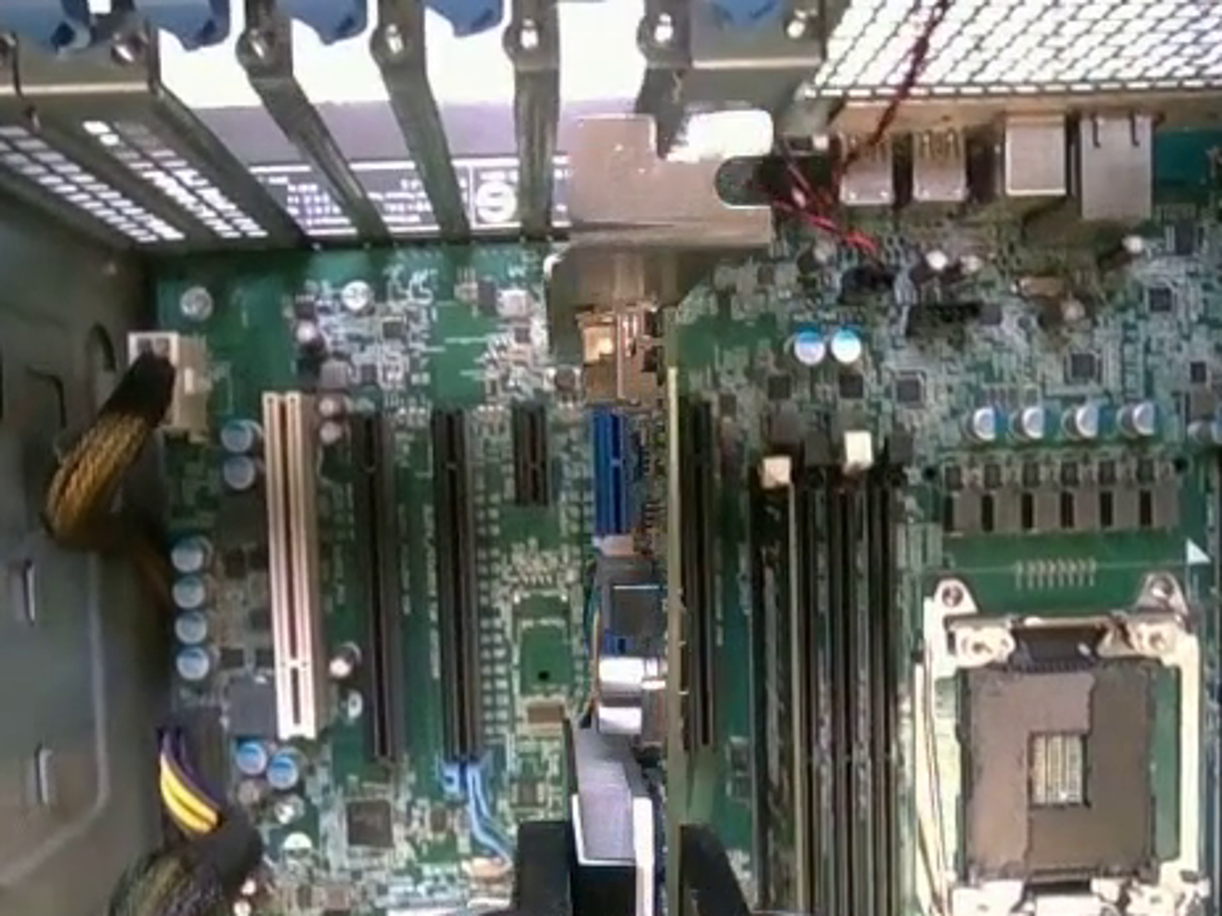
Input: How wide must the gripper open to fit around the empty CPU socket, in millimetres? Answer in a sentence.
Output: To fit around the empty CPU socket, the fingers should spread 49 mm.
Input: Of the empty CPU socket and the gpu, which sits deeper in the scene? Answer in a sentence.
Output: Comparing the empty CPU socket with the gpu, the object at greater depth is the empty CPU socket.
